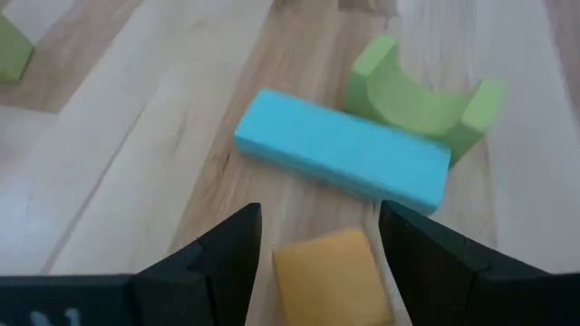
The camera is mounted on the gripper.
<question>Looking at this image, would you say the lime green arch block at (421, 95) sits within 1.8 inches of the gripper's fingertips in a direct line? (yes/no)</question>
<answer>No</answer>
<question>With this view, which vertical direction should the gripper go to line up with the light blue bar?</question>
<answer>up</answer>
<question>Image-space vertical direction needed to move the orange cube at (330, 274) onto the lime green arch block at (421, 95): up or down?</question>
<answer>up</answer>
<question>Compared with the lime green arch block at (421, 95), is the orange cube at (330, 274) further right or left in the photo?</question>
<answer>left</answer>
<question>To be at the orange cube at (330, 274), must the lime green arch block at (421, 95) go farther from the camera or closer to it?</question>
<answer>closer</answer>
